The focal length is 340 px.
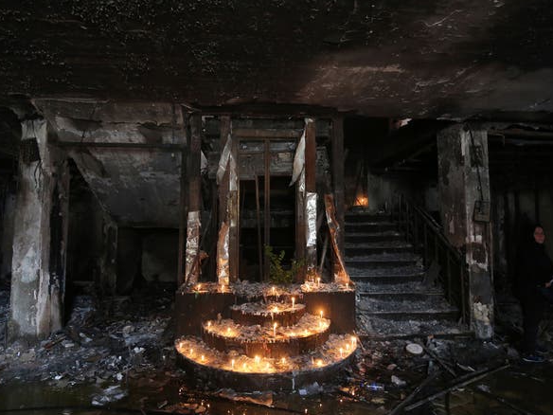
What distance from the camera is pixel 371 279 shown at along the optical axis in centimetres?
732

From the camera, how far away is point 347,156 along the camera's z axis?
12.4m

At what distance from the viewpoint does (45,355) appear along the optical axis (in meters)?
5.32

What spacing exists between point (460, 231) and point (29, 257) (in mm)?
7750

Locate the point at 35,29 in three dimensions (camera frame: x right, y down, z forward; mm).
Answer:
(-2407, -1773, 3400)

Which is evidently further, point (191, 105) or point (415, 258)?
point (415, 258)

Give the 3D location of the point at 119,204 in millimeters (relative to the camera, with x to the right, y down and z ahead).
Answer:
(-3714, -79, 8095)

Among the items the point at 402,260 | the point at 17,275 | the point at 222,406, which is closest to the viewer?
the point at 222,406

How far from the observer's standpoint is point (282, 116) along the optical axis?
240 inches

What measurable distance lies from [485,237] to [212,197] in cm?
540

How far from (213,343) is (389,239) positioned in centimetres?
530

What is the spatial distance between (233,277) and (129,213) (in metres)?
3.80

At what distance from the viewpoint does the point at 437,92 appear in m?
5.15

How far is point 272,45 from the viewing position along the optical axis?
376cm

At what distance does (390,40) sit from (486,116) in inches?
148

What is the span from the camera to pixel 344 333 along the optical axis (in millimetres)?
5374

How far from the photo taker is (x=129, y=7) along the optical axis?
3068mm

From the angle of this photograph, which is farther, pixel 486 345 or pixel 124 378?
pixel 486 345

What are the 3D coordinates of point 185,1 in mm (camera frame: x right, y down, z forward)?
(-806, -1816, 2997)

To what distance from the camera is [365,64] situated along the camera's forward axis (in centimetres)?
427

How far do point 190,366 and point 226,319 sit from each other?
88cm

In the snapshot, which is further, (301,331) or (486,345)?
(486,345)

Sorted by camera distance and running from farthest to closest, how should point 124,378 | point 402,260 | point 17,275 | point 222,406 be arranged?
point 402,260
point 17,275
point 124,378
point 222,406
